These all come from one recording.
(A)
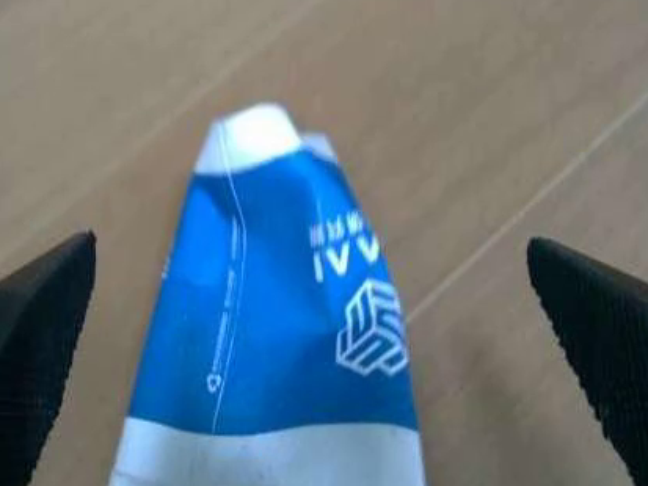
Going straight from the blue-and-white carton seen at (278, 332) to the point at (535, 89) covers 153 millimetres.
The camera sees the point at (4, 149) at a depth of 259 millimetres.
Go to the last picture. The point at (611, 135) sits 232 millimetres from the camera.
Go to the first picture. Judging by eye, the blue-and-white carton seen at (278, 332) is 169 millimetres from the camera.
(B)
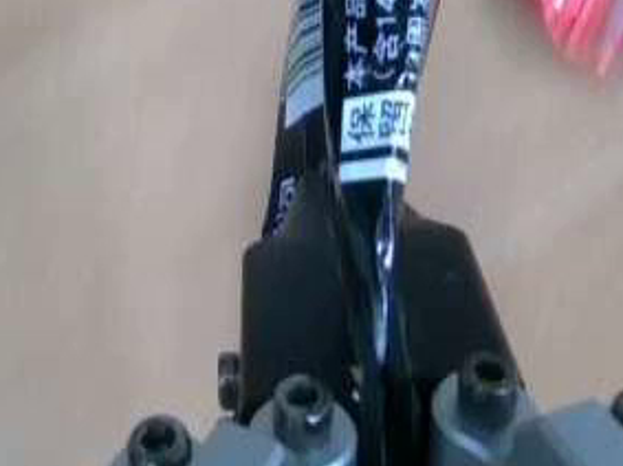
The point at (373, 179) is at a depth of 118 millimetres.
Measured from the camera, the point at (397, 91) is 117 millimetres away.
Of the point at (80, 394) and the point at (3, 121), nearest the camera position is the point at (80, 394).
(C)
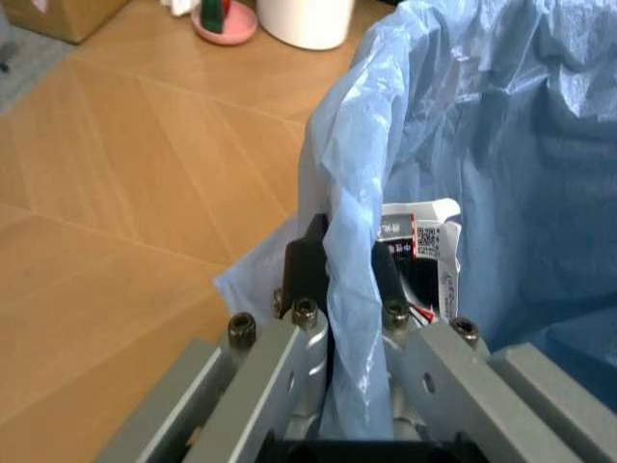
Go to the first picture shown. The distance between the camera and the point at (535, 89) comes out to 243 millimetres.
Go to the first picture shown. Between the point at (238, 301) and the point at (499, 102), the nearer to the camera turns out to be the point at (238, 301).
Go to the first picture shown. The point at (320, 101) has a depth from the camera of 251 millimetres.
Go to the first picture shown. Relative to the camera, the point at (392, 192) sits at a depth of 231 millimetres.
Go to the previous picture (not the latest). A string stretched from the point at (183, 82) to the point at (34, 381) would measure 107 millimetres.
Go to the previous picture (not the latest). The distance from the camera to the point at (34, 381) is 238 millimetres.
